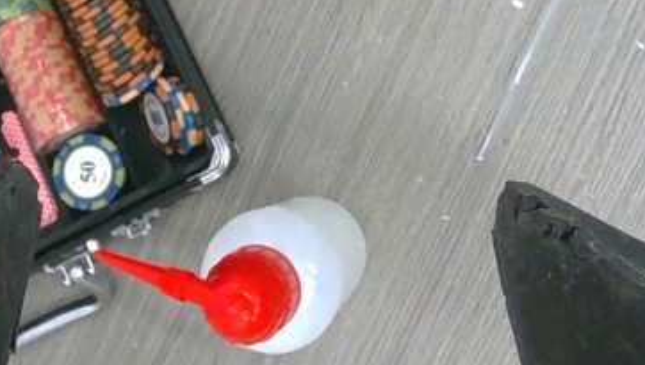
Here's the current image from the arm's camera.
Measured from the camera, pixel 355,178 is 0.407 m away.
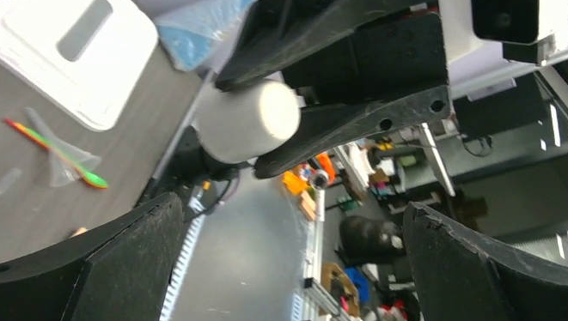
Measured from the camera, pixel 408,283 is 3.631 m away.
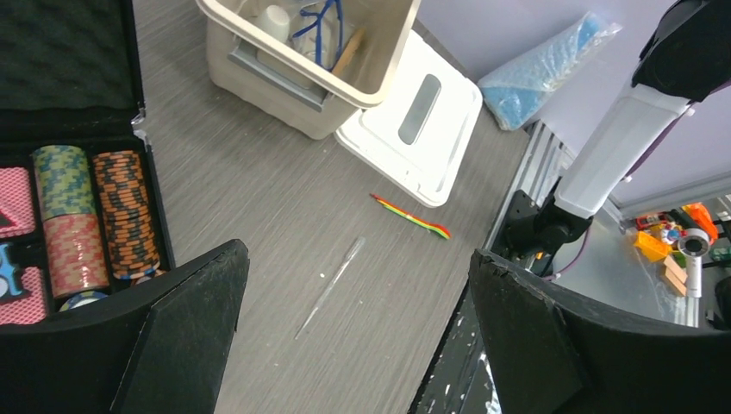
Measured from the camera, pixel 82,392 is 0.062 m away.
